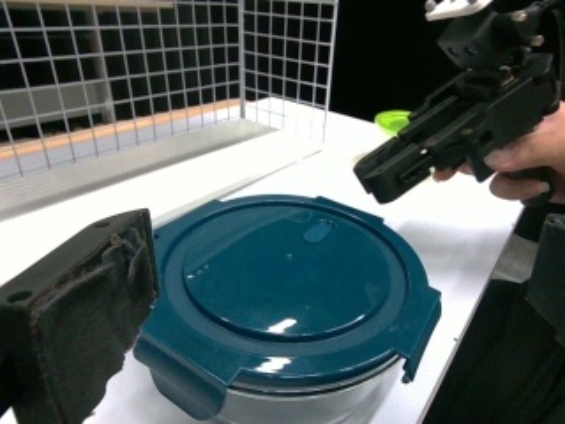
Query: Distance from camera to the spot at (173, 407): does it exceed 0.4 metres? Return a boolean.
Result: False
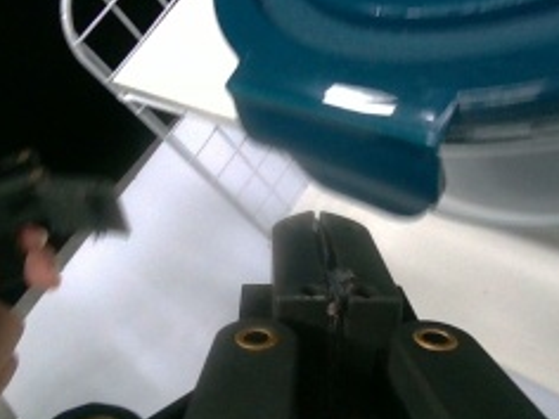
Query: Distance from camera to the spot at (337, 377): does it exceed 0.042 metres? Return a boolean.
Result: True
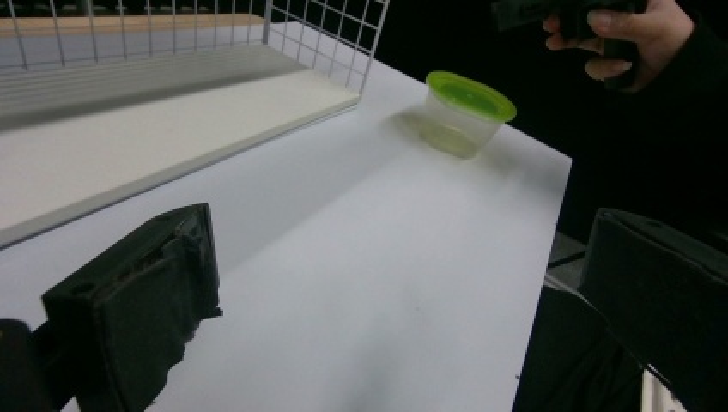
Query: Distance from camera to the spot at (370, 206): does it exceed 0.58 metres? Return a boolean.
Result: False
